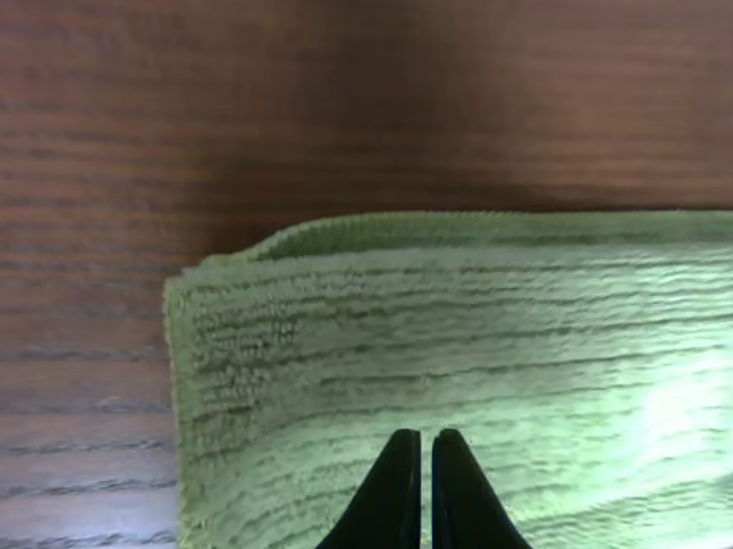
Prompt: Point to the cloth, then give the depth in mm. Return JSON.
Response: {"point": [548, 382], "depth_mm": 146}

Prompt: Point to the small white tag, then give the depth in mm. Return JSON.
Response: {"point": null, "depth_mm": null}

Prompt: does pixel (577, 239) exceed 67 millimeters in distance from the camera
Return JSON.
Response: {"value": true}

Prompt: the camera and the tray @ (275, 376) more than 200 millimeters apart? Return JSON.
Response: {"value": null}

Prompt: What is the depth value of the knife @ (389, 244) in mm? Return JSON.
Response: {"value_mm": null}

